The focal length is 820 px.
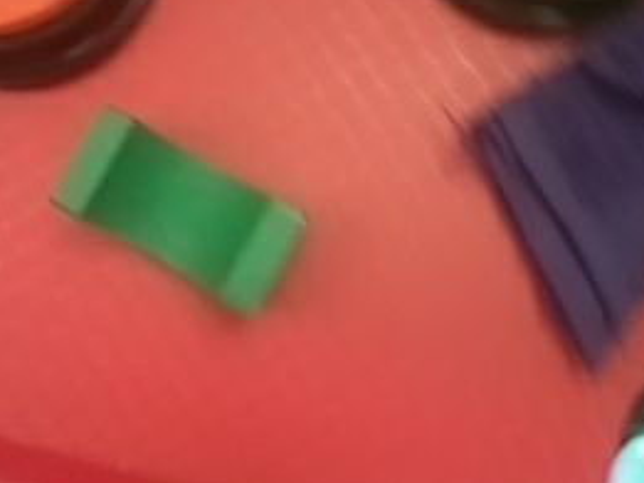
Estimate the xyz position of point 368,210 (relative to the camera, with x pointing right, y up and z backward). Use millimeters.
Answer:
(14, 9, -237)

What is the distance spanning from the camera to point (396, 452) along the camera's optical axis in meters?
0.23

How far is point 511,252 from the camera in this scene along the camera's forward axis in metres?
0.24

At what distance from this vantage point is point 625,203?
227mm

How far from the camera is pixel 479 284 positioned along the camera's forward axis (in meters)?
0.24

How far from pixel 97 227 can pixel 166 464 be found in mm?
71

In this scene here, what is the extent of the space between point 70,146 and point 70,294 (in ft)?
0.14

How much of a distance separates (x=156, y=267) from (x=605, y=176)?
12.9 centimetres

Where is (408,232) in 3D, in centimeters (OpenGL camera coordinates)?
(2.5, 0.2, -23.7)

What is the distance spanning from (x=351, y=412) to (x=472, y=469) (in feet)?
0.12

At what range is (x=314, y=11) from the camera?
0.24 metres

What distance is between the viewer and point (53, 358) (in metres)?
0.23

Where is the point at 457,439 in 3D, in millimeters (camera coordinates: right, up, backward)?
(39, -57, -234)

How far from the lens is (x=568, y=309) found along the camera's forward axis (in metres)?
0.23

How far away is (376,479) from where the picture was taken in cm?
23.3

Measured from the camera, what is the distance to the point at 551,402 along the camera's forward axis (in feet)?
0.77

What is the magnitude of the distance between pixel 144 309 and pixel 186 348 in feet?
0.06

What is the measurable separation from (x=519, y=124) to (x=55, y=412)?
0.506 feet
